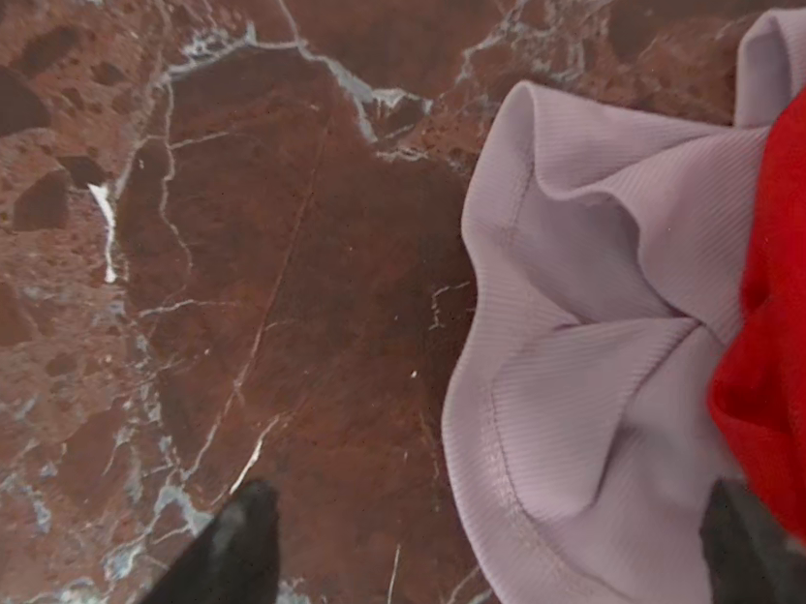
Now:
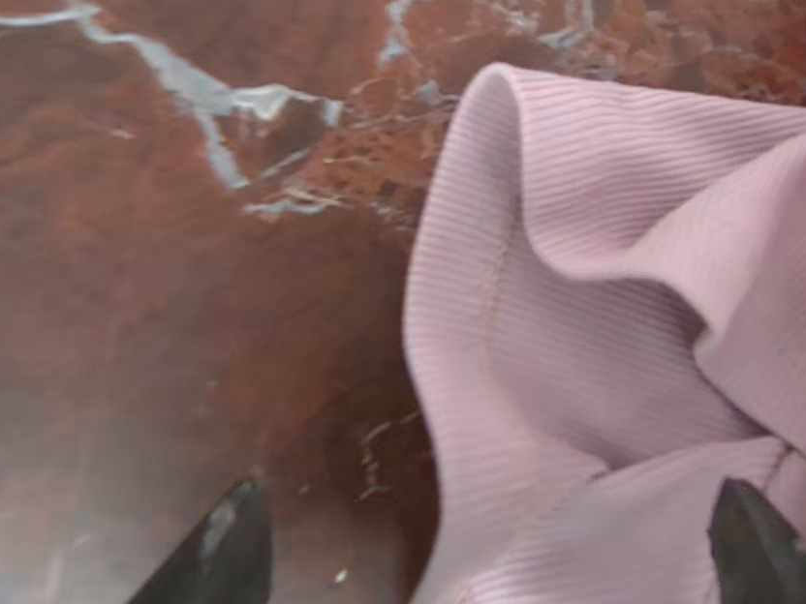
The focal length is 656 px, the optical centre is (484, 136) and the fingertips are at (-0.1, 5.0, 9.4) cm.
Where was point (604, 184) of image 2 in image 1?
[583, 154]
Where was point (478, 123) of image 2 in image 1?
[510, 115]
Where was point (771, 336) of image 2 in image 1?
[692, 262]
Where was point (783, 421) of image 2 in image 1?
[694, 309]
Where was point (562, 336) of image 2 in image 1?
[556, 243]
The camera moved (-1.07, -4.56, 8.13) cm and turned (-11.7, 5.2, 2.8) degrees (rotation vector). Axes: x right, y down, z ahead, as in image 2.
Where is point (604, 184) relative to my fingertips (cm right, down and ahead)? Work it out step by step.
In image 1: (583, 154)
Lens distortion: small
With the camera's turn undone = (583, 154) rotated by (11.7, -5.2, -2.8) degrees = (521, 16)
Disparity in y = 16 - 184 = -168 px
Pixels from centre = 16 - 136 = -120 px
Depth = (focal length · move down - pixels from centre · move ahead) / disparity = (656 · (-4.56) - (-120) · 8.13) / (-168) = (-2991.36 - (-975.6)) / (-168) = -2015.76 / (-168) = 12.0 cm
Right of the camera = (x - centre x) · depth / focal length = (604 - 484) · 12.0 / 656 = 2.2 cm
Down from the camera = (y - centre y) · depth / focal length = (184 - 136) · 12.0 / 656 = 0.9 cm
Offset = (right, down, depth) - fingertips = (2.2, 0.9, 12.0) - (-0.1, 5.0, 9.4) = (2.3, -4.1, 2.6) cm
Between the fingers? no
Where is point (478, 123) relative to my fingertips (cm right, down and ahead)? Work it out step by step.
In image 1: (510, 115)
Lens distortion: small
With the camera's turn undone = (510, 115) rotated by (11.7, -5.2, -2.8) degrees = (446, -22)
Disparity in y = -22 - 123 = -145 px
Pixels from centre = -22 - 136 = -158 px
Depth = (focal length · move down - pixels from centre · move ahead) / disparity = (656 · (-4.56) - (-158) · 8.13) / (-145) = (-2991.36 - (-1284.54)) / (-145) = -1706.82 / (-145) = 11.8 cm
Right of the camera = (x - centre x) · depth / focal length = (478 - 484) · 11.8 / 656 = -0.1 cm
Down from the camera = (y - centre y) · depth / focal length = (123 - 136) · 11.8 / 656 = -0.2 cm
Offset = (right, down, depth) - fingertips = (-0.1, -0.2, 11.8) - (-0.1, 5.0, 9.4) = (0.0, -5.2, 2.4) cm
Between the fingers? no
